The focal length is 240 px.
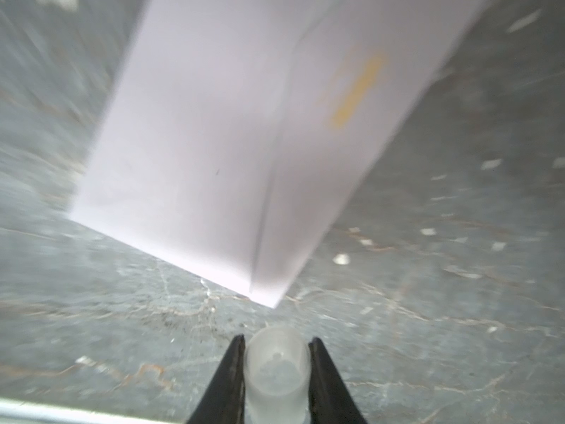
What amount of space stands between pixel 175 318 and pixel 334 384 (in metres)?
0.10

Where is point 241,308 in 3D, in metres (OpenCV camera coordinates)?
(-0.025, 0.053, 0.140)

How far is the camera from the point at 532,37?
0.11 meters

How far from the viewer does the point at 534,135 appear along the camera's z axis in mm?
134

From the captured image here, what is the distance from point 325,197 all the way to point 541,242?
0.539 ft

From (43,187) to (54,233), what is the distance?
0.02 m

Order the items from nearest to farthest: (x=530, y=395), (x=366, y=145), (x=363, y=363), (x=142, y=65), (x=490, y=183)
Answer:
(x=142, y=65) < (x=366, y=145) < (x=490, y=183) < (x=363, y=363) < (x=530, y=395)

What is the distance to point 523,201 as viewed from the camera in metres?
0.15

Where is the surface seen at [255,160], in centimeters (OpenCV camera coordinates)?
(-1.3, -2.2, 10.8)

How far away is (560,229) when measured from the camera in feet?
0.54

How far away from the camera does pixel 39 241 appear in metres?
0.11

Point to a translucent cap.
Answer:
[278, 371]

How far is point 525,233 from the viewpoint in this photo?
16.0 centimetres

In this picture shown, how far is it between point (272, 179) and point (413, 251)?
0.10m

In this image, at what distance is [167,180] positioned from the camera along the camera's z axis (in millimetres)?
105

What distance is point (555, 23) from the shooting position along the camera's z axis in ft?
0.37

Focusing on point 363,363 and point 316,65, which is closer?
point 316,65

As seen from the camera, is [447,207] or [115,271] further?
[447,207]
